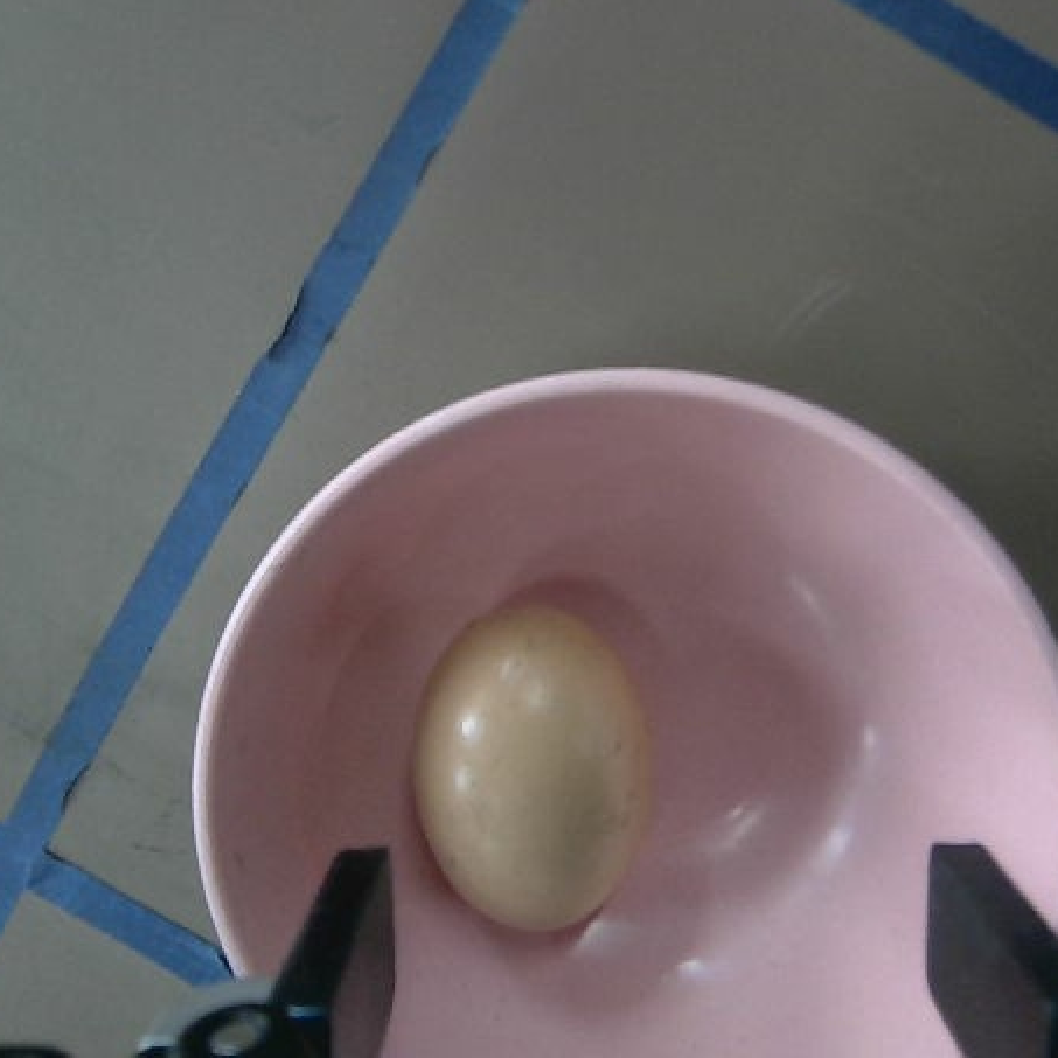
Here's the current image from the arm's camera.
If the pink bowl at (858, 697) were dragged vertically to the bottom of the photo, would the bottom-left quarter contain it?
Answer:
No.
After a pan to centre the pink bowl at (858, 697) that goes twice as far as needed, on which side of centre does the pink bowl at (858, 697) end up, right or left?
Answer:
Left.
